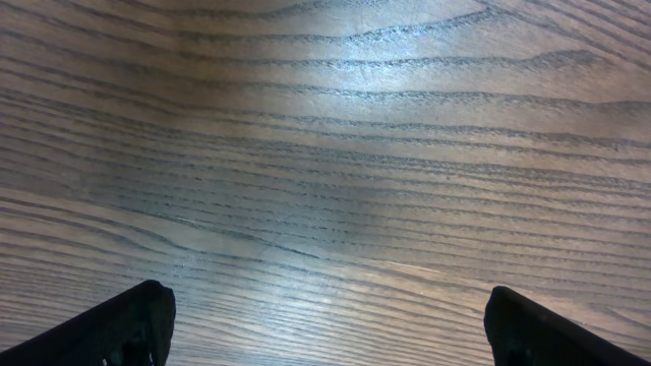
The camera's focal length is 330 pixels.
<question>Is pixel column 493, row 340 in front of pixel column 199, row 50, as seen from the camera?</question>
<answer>Yep.</answer>
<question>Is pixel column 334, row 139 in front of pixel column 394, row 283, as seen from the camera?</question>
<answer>Yep.</answer>
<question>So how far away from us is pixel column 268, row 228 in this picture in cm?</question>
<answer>15.2 centimetres.</answer>
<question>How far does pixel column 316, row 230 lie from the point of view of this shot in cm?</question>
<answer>15.6 centimetres.</answer>
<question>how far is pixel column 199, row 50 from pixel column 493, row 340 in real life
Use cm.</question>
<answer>13.6 centimetres.</answer>
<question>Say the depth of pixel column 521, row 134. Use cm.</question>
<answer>15.1 centimetres.</answer>
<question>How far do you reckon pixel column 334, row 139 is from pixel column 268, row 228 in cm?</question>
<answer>5.1 centimetres.</answer>
